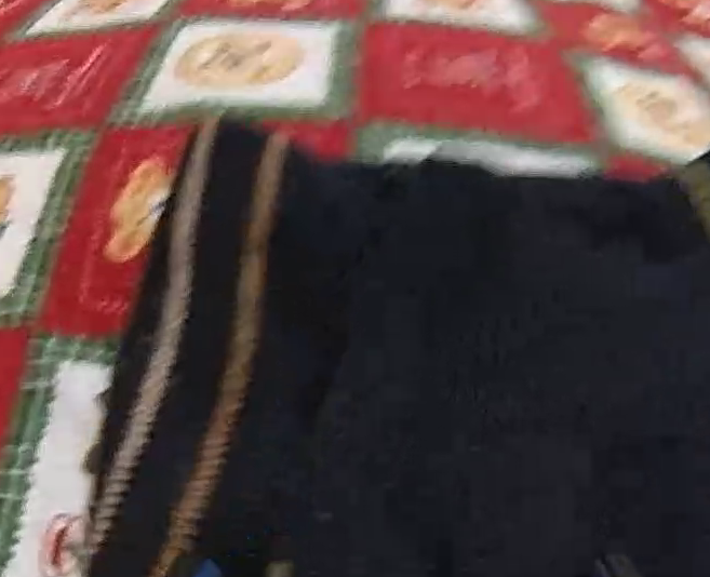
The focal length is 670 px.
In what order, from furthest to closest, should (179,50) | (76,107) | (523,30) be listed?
(523,30) > (179,50) > (76,107)

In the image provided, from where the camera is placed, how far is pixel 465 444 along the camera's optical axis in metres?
0.123

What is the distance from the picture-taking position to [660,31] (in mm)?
371

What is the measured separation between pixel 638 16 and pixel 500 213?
1.003ft

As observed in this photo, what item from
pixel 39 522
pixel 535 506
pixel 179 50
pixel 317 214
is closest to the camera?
pixel 535 506

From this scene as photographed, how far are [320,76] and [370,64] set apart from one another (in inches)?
0.93

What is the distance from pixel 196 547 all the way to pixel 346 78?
0.647 ft

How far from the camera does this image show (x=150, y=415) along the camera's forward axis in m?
0.138

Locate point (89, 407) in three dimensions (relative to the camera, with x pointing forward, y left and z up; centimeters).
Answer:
(15.8, 6.9, -2.9)

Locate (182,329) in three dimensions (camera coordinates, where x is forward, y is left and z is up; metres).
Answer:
(0.149, 0.040, -0.009)

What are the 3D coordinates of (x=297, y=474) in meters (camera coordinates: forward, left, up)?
(0.130, 0.012, -0.037)

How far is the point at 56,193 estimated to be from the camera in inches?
8.35

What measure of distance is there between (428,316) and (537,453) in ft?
0.132

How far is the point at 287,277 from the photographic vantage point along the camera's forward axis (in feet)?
0.511

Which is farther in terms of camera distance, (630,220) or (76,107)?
(76,107)

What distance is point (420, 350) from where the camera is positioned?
13.9 cm

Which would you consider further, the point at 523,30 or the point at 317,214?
the point at 523,30

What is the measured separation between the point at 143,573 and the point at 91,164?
0.156 metres

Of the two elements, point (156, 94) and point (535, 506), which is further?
point (156, 94)

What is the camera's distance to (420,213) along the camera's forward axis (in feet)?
0.535

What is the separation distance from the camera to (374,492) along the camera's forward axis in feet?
0.376

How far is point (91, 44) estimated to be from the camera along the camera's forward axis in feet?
0.948

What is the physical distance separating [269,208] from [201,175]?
0.020 meters
